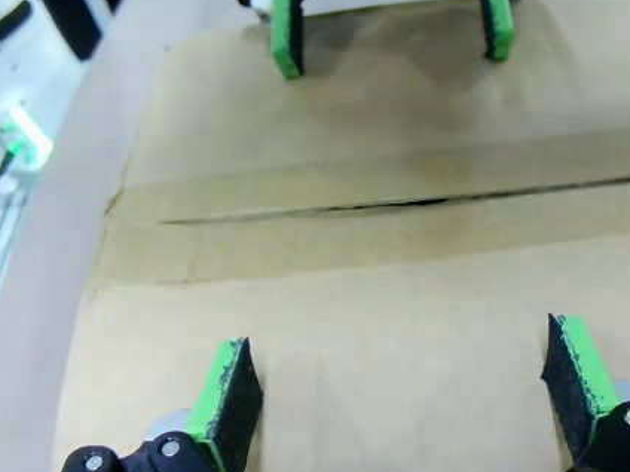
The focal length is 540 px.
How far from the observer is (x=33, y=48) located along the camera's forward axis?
0.544 m

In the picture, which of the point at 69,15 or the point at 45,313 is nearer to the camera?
the point at 45,313

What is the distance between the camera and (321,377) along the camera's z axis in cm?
15.1

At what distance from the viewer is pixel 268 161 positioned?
20.6 cm

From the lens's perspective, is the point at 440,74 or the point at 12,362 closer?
the point at 440,74

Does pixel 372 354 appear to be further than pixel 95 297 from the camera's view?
No

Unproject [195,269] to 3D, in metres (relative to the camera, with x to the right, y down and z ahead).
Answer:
(-0.042, 0.012, 0.186)

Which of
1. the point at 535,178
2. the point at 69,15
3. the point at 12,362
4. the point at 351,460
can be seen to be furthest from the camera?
the point at 69,15

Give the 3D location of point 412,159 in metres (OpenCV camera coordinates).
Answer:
(0.035, -0.028, 0.191)

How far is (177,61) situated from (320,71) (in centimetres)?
8.1

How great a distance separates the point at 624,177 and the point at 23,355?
13.65 inches

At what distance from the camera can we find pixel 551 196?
6.59 inches

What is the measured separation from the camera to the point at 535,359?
138 mm

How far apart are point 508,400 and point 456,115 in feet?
0.365

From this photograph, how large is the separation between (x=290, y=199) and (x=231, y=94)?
0.235ft

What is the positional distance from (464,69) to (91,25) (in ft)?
6.648

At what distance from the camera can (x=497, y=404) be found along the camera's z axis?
13.4 centimetres

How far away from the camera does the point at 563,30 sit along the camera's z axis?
0.211 meters

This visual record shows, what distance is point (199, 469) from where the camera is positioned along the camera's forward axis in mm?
92

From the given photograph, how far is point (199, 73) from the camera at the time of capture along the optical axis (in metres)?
0.249

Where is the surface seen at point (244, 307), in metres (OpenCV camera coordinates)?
(-0.023, 0.023, 0.171)

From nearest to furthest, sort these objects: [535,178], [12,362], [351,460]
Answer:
[351,460] → [535,178] → [12,362]

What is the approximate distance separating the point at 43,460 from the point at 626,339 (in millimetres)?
300
